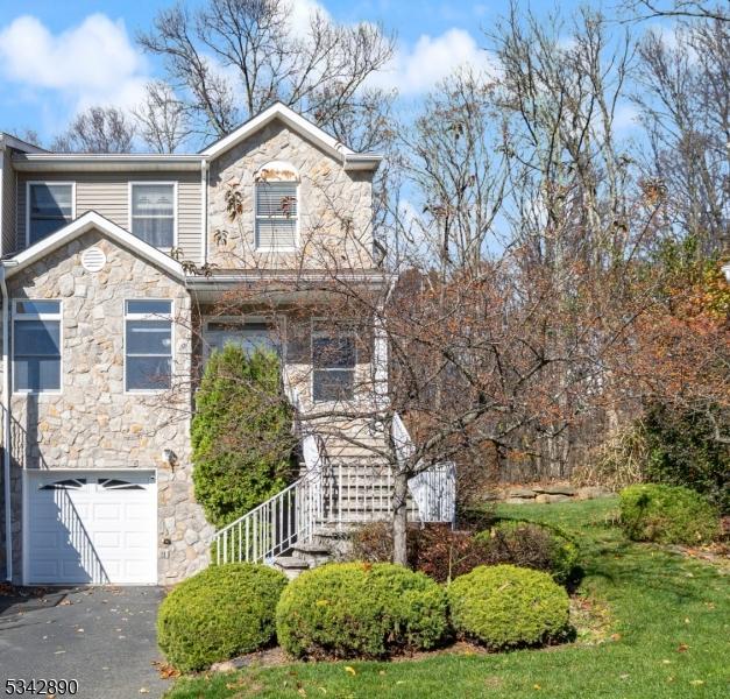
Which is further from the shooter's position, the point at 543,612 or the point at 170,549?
the point at 170,549

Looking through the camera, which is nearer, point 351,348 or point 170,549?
point 351,348

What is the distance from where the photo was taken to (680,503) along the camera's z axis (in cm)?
1480

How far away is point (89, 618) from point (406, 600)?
616 centimetres

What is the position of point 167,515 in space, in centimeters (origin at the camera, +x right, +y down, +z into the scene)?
(-347, 291, 1705)

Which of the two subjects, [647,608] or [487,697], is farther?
[647,608]

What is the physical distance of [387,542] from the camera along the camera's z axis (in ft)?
40.0

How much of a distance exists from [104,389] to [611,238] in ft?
43.5

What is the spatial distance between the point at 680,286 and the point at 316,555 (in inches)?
390

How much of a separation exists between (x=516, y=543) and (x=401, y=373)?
2840mm

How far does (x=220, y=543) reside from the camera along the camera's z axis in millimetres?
15648

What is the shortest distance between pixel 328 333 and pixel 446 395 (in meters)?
1.83

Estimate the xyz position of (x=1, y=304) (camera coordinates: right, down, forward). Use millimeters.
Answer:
(-6306, -778, 16891)

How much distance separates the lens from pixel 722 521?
14.9 m

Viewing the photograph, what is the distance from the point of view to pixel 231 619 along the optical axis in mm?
10234

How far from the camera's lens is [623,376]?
1208 centimetres

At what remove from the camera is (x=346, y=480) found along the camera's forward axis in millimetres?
14977

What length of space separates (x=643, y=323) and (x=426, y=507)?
684cm

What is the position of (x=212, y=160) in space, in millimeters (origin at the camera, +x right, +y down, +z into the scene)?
(-2912, -3613, 18578)

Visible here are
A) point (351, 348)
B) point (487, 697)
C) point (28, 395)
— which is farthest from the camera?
point (28, 395)

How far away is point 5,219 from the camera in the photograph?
1780 centimetres

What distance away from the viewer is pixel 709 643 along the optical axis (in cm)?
956

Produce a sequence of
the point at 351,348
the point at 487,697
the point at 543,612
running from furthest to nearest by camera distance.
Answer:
1. the point at 351,348
2. the point at 543,612
3. the point at 487,697
